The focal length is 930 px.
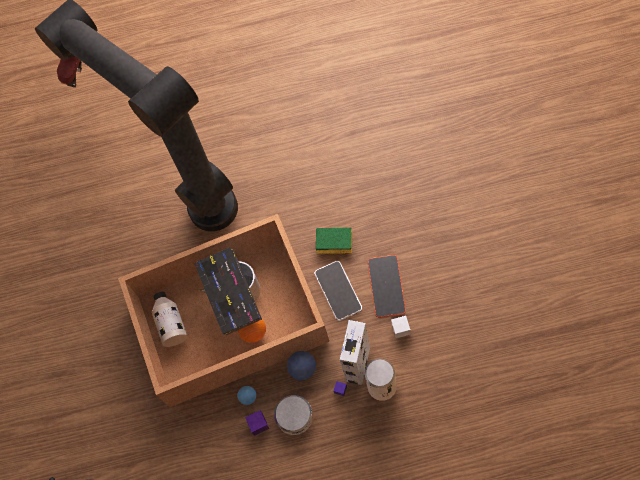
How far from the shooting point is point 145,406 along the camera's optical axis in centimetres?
215.0

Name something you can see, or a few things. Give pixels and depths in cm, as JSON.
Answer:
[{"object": "block", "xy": [400, 327], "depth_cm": 212.4}, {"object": "phone", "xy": [338, 291], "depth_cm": 220.4}]

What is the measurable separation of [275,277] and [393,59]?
0.680 metres

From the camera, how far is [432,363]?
212.0 cm

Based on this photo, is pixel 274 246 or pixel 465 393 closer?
pixel 465 393

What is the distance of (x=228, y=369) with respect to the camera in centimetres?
206.9

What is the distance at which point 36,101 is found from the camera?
2.522 m

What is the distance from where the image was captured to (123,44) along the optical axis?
2.568 meters

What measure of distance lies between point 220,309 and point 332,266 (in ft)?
0.993

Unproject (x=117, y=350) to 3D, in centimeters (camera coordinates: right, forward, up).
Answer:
(-48.3, 221.2, -26.4)

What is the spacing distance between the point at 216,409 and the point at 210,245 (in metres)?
0.379

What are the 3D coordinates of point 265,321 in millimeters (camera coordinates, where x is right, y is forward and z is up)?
(-129, 2199, -193)

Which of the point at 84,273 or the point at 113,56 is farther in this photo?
the point at 84,273

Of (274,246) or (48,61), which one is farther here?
(48,61)

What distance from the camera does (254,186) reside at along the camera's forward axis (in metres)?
2.349

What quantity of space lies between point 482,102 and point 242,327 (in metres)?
0.853

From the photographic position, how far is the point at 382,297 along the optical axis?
218.7 centimetres

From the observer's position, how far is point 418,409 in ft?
6.829
